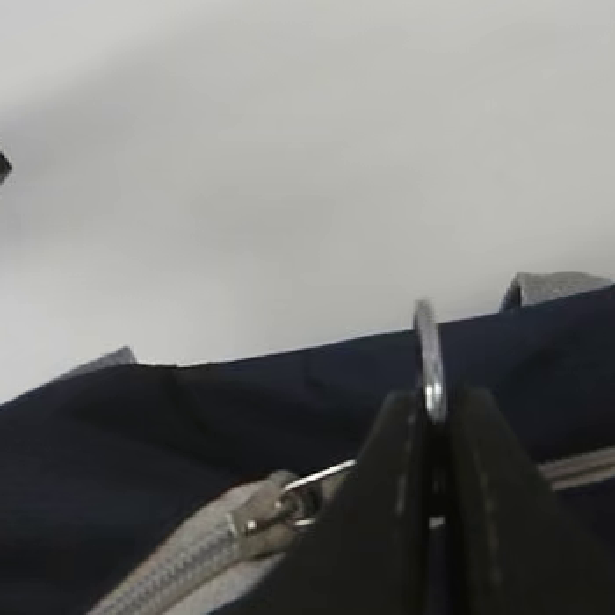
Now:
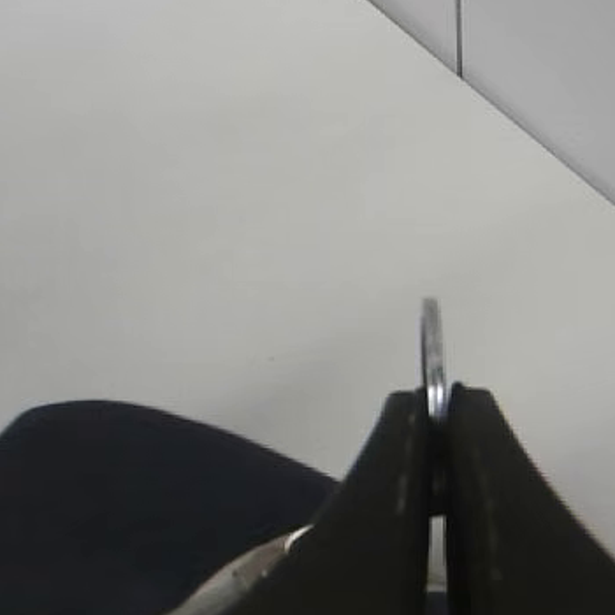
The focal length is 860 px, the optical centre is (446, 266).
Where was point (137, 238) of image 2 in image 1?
[430, 140]
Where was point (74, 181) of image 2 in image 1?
[373, 84]
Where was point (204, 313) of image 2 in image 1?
[491, 216]
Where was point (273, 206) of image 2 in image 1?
[557, 121]
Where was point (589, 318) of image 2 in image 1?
out of view
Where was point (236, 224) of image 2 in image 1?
[521, 135]
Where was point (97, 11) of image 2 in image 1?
out of view
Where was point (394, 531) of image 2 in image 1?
on the gripper
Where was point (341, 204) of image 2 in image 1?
out of view
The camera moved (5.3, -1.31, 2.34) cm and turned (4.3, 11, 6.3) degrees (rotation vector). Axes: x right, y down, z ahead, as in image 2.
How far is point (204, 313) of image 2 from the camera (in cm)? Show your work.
Match in image 1: (491, 216)
Lens distortion: small
With the camera's turn undone = (491, 216) rotated by (-4.3, -11, -6.3) degrees = (323, 285)
Disparity in x = 323 - 204 = 119 px
Pixels from centre = 323 - 446 = -123 px
Depth = (focal length * move right - pixels from centre * move ahead) / disparity = (860 * 5.3 - (-123) * 2.34) / 119 = (4558 - (-287.82)) / 119 = 4845.82 / 119 = 40.7 cm
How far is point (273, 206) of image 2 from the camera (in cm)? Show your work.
Match in image 1: (557, 121)
Lens distortion: small
With the camera's turn undone = (557, 121) rotated by (-4.3, -11, -6.3) degrees = (378, 185)
Disparity in x = 378 - 273 = 105 px
Pixels from centre = 378 - 446 = -68 px
Depth = (focal length * move right - pixels from centre * move ahead) / disparity = (860 * 5.3 - (-68) * 2.34) / 105 = (4558 - (-159.12)) / 105 = 4717.12 / 105 = 44.9 cm
